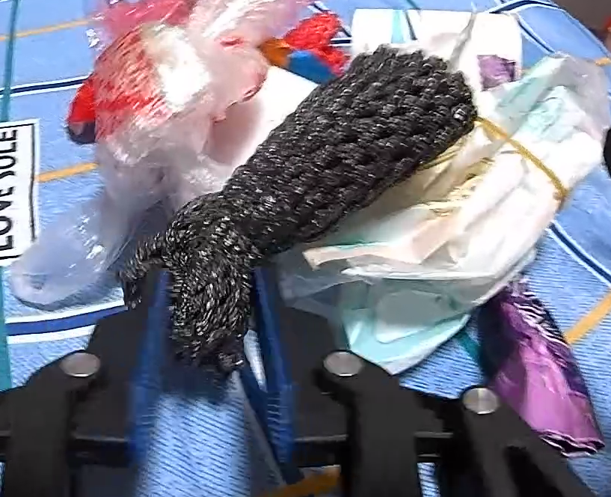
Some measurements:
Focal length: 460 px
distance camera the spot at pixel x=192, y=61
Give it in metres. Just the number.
0.128
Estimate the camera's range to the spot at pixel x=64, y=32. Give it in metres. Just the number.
0.264
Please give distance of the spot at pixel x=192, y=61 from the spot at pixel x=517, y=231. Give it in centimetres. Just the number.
11.3
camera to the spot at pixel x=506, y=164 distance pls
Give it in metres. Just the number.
0.141
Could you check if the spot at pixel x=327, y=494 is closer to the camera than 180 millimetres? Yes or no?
yes
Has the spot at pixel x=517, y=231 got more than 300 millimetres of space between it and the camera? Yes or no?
no
